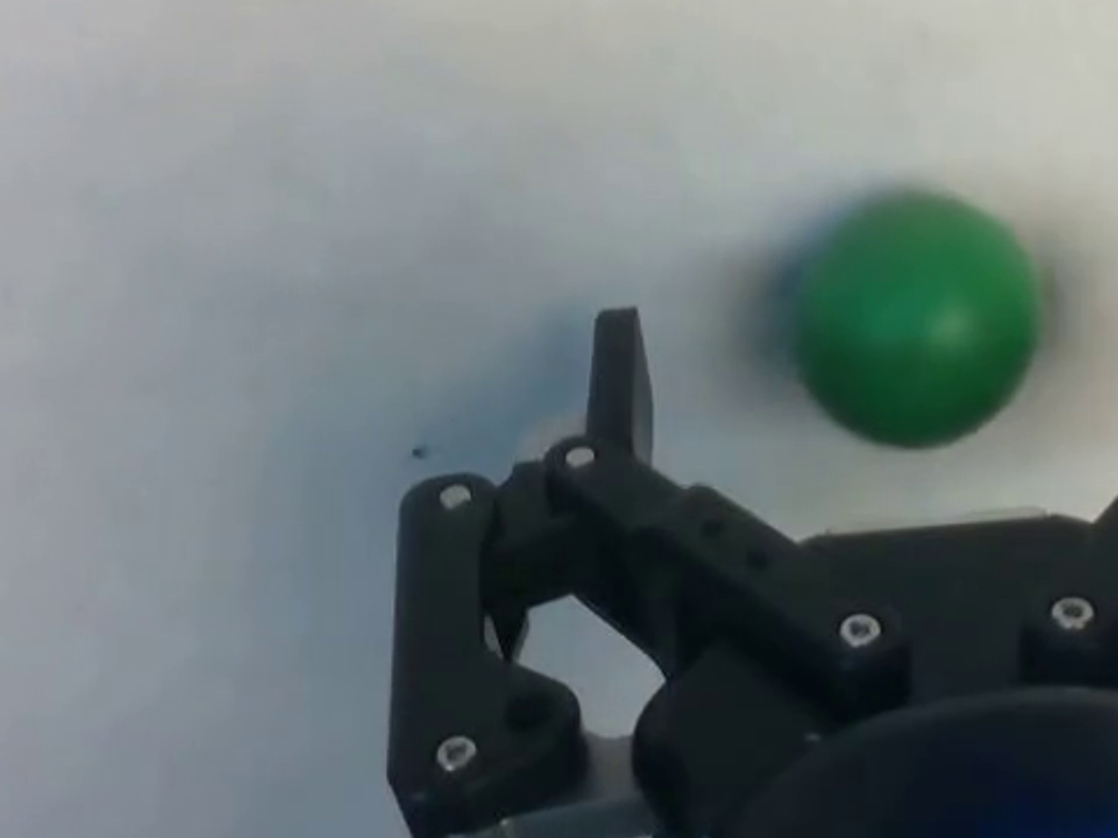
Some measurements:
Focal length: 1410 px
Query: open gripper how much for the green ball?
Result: 4 centimetres
